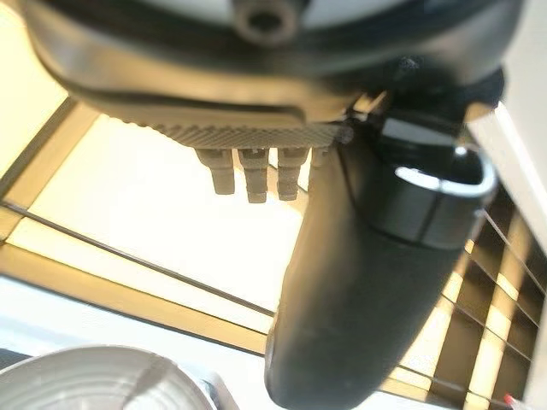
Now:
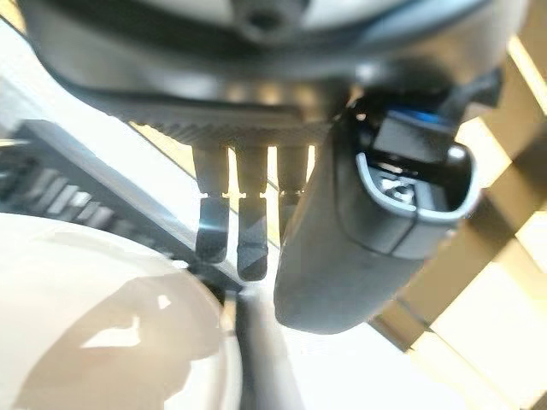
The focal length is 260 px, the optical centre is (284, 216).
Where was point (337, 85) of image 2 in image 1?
on the gripper
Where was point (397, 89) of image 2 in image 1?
on the gripper
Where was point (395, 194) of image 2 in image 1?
moved
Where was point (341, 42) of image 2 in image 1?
on the gripper
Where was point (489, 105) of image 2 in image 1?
on the gripper
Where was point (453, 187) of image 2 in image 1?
on the gripper
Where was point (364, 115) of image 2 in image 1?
on the gripper
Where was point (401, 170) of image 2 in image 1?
moved
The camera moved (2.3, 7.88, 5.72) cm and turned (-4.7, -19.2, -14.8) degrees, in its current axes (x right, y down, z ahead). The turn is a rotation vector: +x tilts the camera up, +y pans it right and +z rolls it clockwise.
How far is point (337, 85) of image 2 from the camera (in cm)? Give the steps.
In image 1: it moves with the camera, so can't triangulate
Estimated depth ≈ 4.9 cm
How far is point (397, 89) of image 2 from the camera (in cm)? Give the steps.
In image 1: it moves with the camera, so can't triangulate
Estimated depth ≈ 5.0 cm
